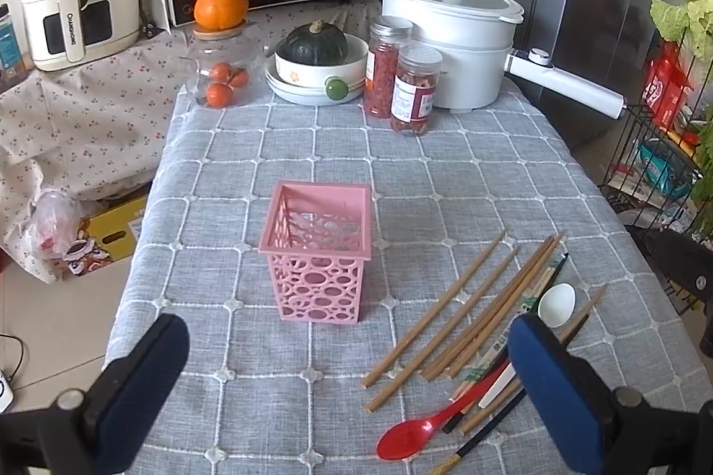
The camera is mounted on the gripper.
(1) Could you estimate how far the red spoon seen at (413, 433) is from the camera (centimetres)? Use a full sentence.
Solution: The red spoon seen at (413, 433) appears at a camera distance of 25.0 cm.
(2) What gripper opening do I need for the pink perforated square holder seen at (317, 230) (centimetres)? Use a full sentence.
Solution: In reality, the pink perforated square holder seen at (317, 230) is 7.7 cm wide.
(3) Depth-wise, which is further back, the white electric pot seen at (468, 23) or the pink perforated square holder seen at (317, 230)? Use a full sentence.
Solution: Depth comparison of the white electric pot seen at (468, 23) and the pink perforated square holder seen at (317, 230): the farther is the white electric pot.
(4) Give an estimate of the overall length of the pink perforated square holder seen at (317, 230). Report lengths in centimetres. Use a full sentence.
Solution: Judging from the image, the pink perforated square holder seen at (317, 230) is about 11.8 cm long.
(5) Camera distance of the dark squash seen at (320, 42) (centimetres)? Use a full sentence.
Solution: The camera sees the dark squash seen at (320, 42) at a depth of 53.8 cm.
(6) What's the length of the vector from the dark squash seen at (320, 42) to the white electric pot seen at (468, 23) (centimetres)? Use a full sentence.
Solution: The distance from the dark squash seen at (320, 42) to the white electric pot seen at (468, 23) is 22.1 cm.
